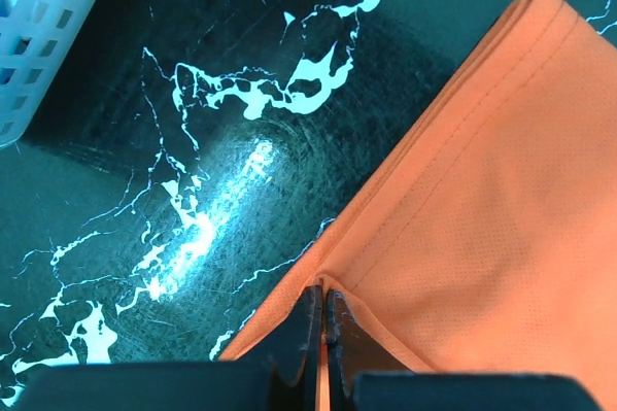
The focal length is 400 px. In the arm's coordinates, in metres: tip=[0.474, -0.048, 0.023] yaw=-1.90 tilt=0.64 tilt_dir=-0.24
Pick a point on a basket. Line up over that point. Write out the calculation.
Basket: pixel (39, 30)
Spot straight below the gripper: (328, 294)
Gap right in the picture: about -0.084 m
Gap up in the picture: about 0.089 m
Picture right, in the arm's axes = (cos(yaw), sin(yaw)) = (cos(-1.90), sin(-1.90)) = (-0.323, -0.946)
Picture up, in the arm's axes = (-sin(yaw), cos(yaw)) = (0.946, -0.323)
Move = gap right * picture right + gap up * picture up = -0.084 * (-0.323, -0.946) + 0.089 * (0.946, -0.323) = (0.111, 0.051) m
Goal = tip + move = (0.474, -0.048) + (0.111, 0.051) = (0.585, 0.003) m
Distance to move = sqrt(0.111^2 + 0.051^2) = 0.122 m
Lined up already (within 0.02 m)? 0.122 >= 0.02, so no
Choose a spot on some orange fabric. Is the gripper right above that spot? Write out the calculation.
Orange fabric: pixel (498, 246)
Spot straight below the gripper: (328, 294)
Gap right in the picture: about 0.062 m
Gap up in the picture: about 0.022 m
Picture right, in the arm's axes = (cos(yaw), sin(yaw)) = (cos(-1.90), sin(-1.90)) = (-0.323, -0.946)
Picture up, in the arm's axes = (-sin(yaw), cos(yaw)) = (0.946, -0.323)
Move = gap right * picture right + gap up * picture up = 0.062 * (-0.323, -0.946) + 0.022 * (0.946, -0.323) = (0.001, -0.066) m
Goal = tip + move = (0.474, -0.048) + (0.001, -0.066) = (0.475, -0.114) m
Distance to move = sqrt(0.001^2 + (-0.066)^2) = 0.066 m
Lined up (within 0.02 m)? 0.066 >= 0.02, so no
